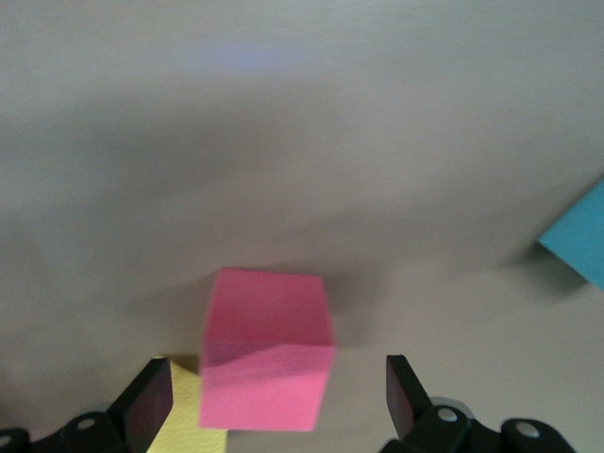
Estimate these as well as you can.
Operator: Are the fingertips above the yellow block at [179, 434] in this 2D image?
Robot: Yes.
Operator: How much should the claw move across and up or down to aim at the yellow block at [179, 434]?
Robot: 6.1 cm to the left / 6.6 cm down.
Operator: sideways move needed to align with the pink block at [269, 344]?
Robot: 0.5 cm to the left.
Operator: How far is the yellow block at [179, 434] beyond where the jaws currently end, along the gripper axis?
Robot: Around 4.1 cm.
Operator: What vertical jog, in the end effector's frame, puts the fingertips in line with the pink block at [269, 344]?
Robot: 0.7 cm up.
